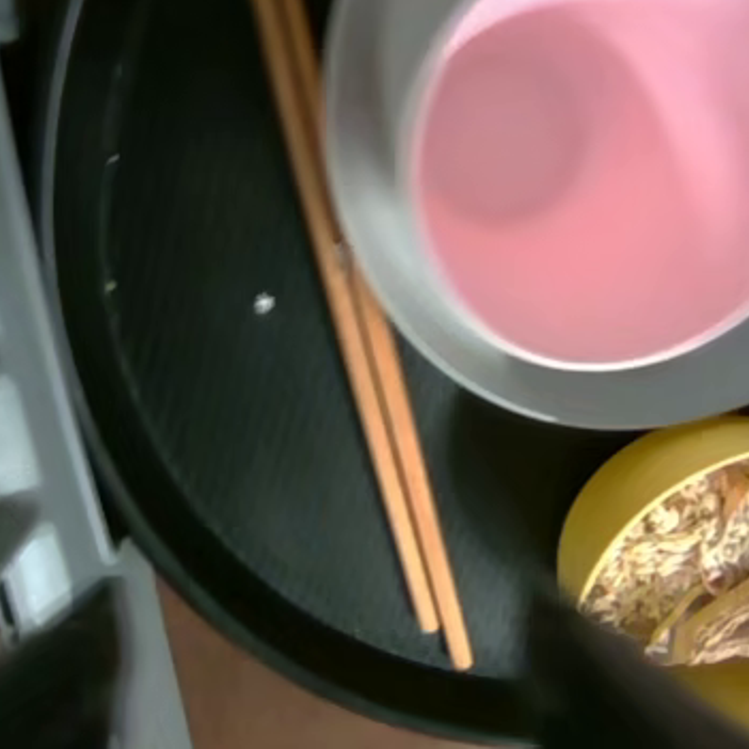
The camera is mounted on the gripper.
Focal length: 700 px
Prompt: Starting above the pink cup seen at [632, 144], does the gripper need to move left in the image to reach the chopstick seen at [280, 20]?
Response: yes

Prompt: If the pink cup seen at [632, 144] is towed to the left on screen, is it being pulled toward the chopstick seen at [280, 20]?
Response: yes

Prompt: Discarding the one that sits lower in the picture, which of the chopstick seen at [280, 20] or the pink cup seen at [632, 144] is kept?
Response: the chopstick

